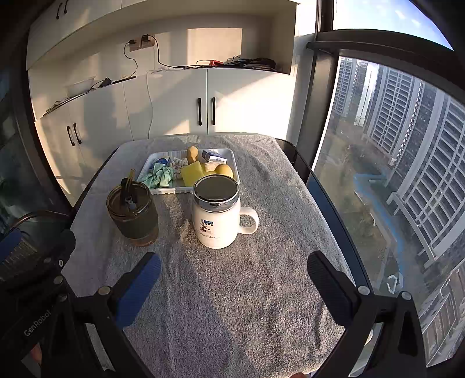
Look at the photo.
Suppose the green cloth at pixel x=160, y=175 moved straight down the image without any sideways drift. Would it end up in the left half of the frame?

yes

First claim: the white mug is closer to the camera than the yellow sponge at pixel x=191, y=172. Second claim: the yellow sponge is closer to the camera than the white mug. Which should be rejected, the first claim or the second claim?

the second claim

